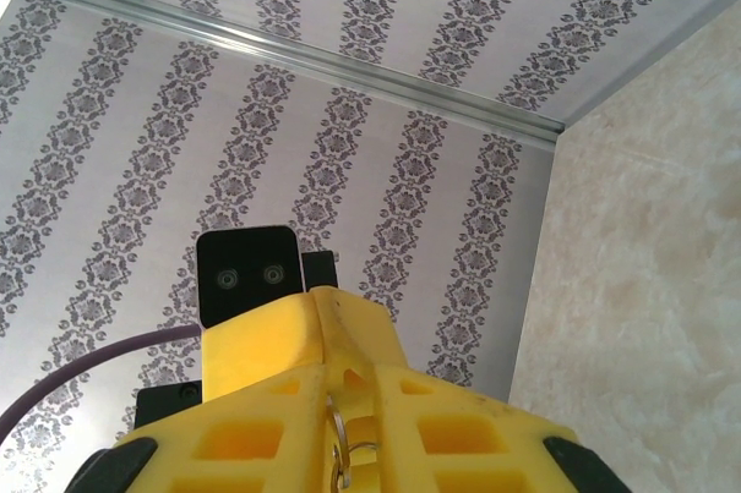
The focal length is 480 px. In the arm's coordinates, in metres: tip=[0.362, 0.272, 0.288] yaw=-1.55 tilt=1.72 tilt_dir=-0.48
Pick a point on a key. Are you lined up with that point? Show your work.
Key: at (339, 444)
Where the gripper would land, going straight down: right of the image
Error right in the image ≈ -0.015 m
Error up in the image ≈ 0.009 m
Image right, in the arm's axes = (cos(yaw), sin(yaw)) = (cos(-1.55), sin(-1.55)) = (0.021, -1.000)
Image up, in the arm's axes = (-sin(yaw), cos(yaw)) = (1.000, 0.021)
Move = error right × image right + error up × image up = -0.015 × (0.021, -1.000) + 0.009 × (1.000, 0.021) = (0.009, 0.015) m
Target = tip + move = (0.362, 0.272) + (0.009, 0.015) = (0.371, 0.287) m
Length of the move = √(0.009² + 0.015²) = 0.017 m
Lined up (within 0.02 m)? 0.017 < 0.02, so yes
